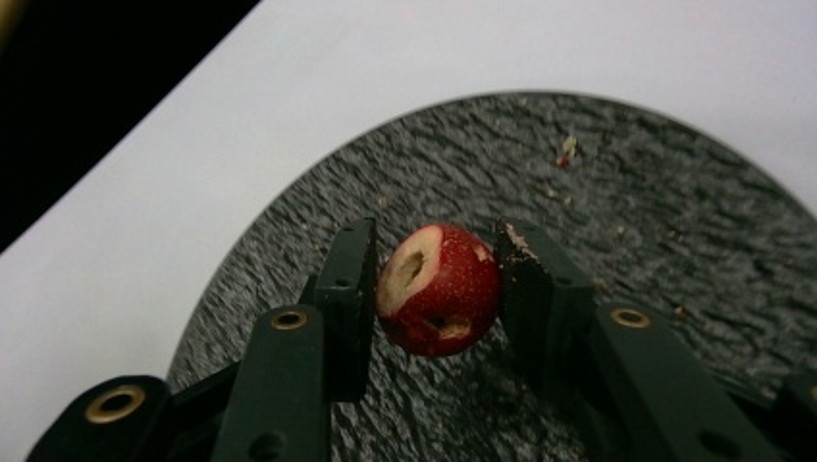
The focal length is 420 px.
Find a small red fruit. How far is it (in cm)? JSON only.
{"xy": [442, 289], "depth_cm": 8.8}
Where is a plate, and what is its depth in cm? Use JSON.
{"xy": [675, 222], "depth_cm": 11.9}
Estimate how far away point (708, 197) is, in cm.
11.6
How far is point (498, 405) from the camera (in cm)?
11.9
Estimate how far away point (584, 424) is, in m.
0.067
